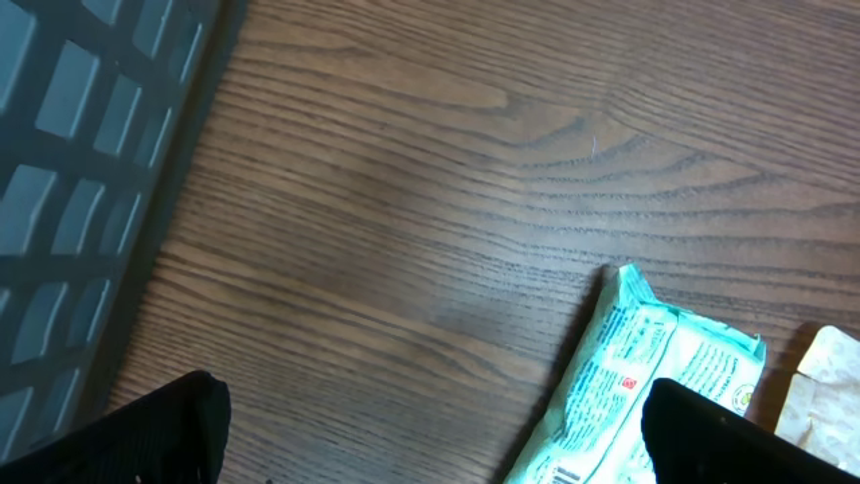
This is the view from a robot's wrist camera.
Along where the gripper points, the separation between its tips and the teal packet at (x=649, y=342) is 7.4 centimetres.
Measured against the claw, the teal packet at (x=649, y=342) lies right.
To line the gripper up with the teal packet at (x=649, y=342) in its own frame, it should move 9.2 centimetres to the right and 4.5 centimetres down.
